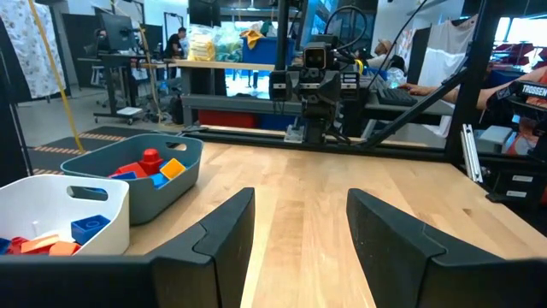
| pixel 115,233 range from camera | 325 millimeters |
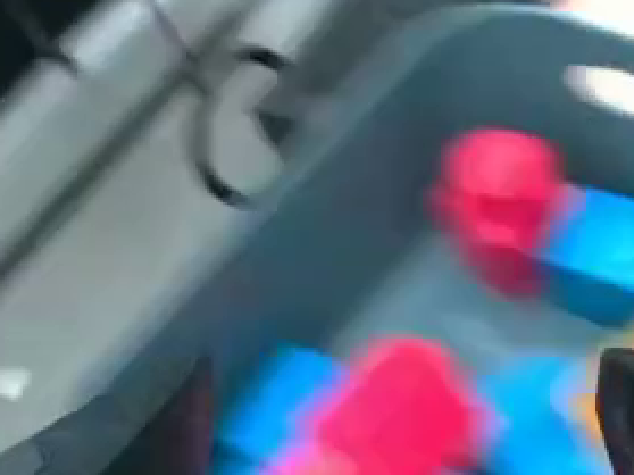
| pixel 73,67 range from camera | 1891 millimeters |
